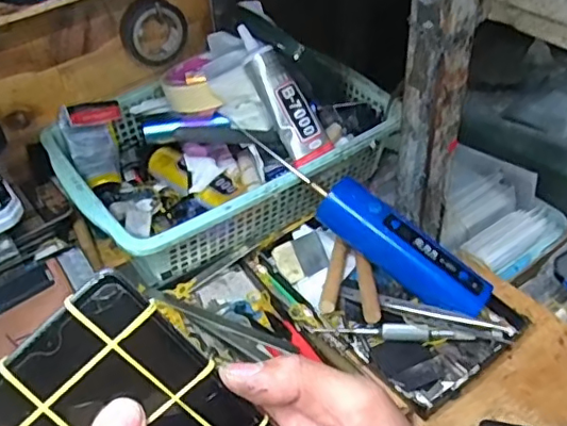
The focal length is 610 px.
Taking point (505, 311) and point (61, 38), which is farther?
point (61, 38)

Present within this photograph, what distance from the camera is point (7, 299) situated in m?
0.42

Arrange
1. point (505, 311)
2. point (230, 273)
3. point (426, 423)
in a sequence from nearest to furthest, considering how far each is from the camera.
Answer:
point (426, 423), point (505, 311), point (230, 273)

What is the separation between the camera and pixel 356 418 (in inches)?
9.89

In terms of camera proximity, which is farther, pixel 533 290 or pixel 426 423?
pixel 533 290

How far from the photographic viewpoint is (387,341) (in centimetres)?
42.0

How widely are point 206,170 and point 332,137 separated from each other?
112mm

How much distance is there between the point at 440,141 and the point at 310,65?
19.4cm

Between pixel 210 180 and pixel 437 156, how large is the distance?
18.6 centimetres

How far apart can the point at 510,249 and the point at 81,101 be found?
16.87 inches

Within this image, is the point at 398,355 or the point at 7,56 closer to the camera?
the point at 398,355

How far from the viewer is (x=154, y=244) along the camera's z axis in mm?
418

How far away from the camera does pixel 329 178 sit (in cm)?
50.2

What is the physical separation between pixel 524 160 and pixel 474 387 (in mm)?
395

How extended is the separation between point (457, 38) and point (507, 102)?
0.42m

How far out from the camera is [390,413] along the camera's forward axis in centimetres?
25.5

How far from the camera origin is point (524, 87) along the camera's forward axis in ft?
2.51

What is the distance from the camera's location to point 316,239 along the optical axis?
48.4 centimetres

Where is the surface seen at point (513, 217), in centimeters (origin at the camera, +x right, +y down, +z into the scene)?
(24.1, 0.5, 63.8)

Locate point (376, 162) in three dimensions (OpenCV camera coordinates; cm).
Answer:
(8.1, -4.4, 53.1)

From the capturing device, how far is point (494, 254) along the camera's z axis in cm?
60.1

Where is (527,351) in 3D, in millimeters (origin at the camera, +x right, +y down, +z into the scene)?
(166, 95, 415)

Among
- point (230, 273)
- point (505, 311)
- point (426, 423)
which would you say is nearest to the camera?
point (426, 423)
